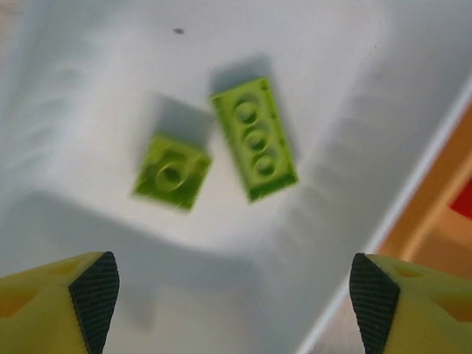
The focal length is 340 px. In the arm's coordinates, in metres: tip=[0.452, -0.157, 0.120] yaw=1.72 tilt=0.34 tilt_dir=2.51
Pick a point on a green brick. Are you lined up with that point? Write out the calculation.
Green brick: at (245, 109)
Going straight down, the gripper lands at: (196, 178)
Gap right in the picture ≈ 0.028 m
Gap up in the picture ≈ 0.032 m
Picture right, in the arm's axes = (cos(yaw), sin(yaw)) = (cos(1.72), sin(1.72)) = (-0.149, 0.989)
Picture up, in the arm's axes = (-sin(yaw), cos(yaw)) = (-0.989, -0.149)
Move = gap right · picture right + gap up · picture up = 0.028 · (-0.149, 0.989) + 0.032 · (-0.989, -0.149) = (-0.036, 0.023) m
New position = tip + move = (0.452, -0.157) + (-0.036, 0.023) = (0.416, -0.134) m
Length of the move = √((-0.036)² + 0.023²) = 0.043 m
Lined up (within 0.02 m)? 0.043 ≥ 0.02, so no
